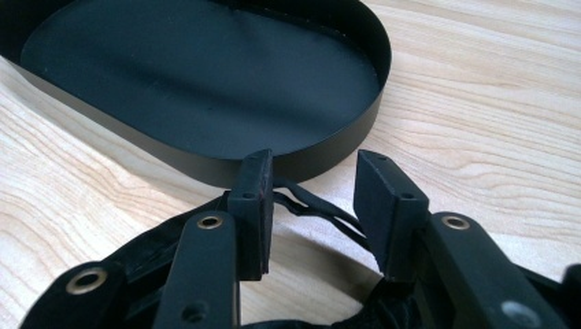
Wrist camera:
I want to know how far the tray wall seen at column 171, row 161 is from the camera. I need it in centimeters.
Looks like 15.4cm.

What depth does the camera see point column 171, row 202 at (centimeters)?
That's 15.5cm.

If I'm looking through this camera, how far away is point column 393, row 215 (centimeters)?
7.4cm, roughly.

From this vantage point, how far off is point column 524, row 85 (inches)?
7.3in from the camera.

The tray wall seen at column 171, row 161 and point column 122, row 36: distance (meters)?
Just about 0.149m.

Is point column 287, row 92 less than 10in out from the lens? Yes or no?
Yes.

